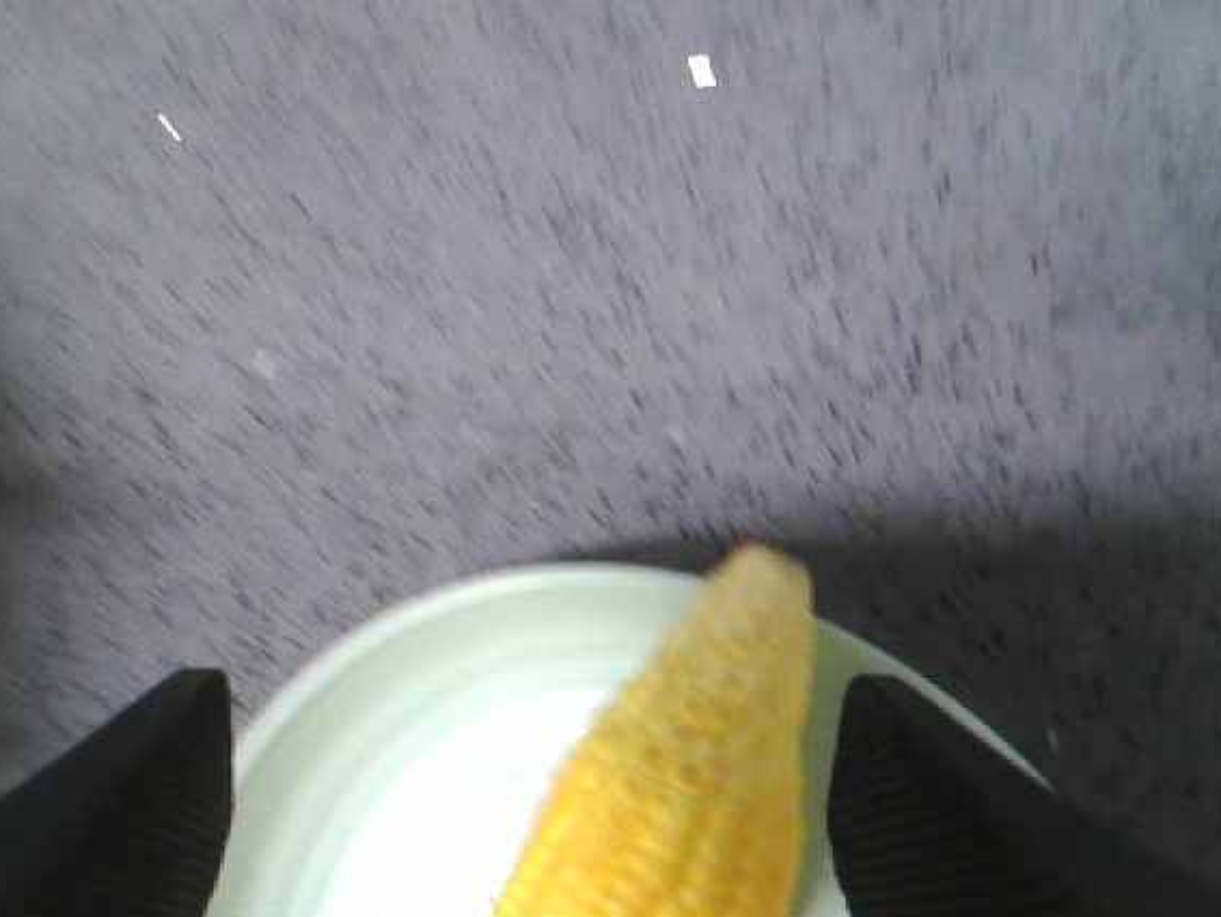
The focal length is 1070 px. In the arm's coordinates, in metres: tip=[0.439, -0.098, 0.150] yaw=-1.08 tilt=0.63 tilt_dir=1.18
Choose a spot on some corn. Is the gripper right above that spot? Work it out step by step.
Corn: pixel (643, 905)
Where the gripper would land: (656, 716)
Offset right in the picture ≈ 0.000 m
Offset up in the picture ≈ -0.025 m
Picture right, in the arm's axes = (cos(yaw), sin(yaw)) = (cos(-1.08), sin(-1.08)) = (0.471, -0.882)
Picture up, in the arm's axes = (-sin(yaw), cos(yaw)) = (0.882, 0.471)
Move = offset right × picture right + offset up × picture up = 0.000 × (0.471, -0.882) + (-0.025) × (0.882, 0.471) = (-0.022, -0.012) m
Goal = tip + move = (0.439, -0.098) + (-0.022, -0.012) = (0.417, -0.110) m
Length of the move = √((-0.022)² + (-0.012)²) = 0.025 m
Lined up (within 0.02 m)? 0.025 ≥ 0.02, so no
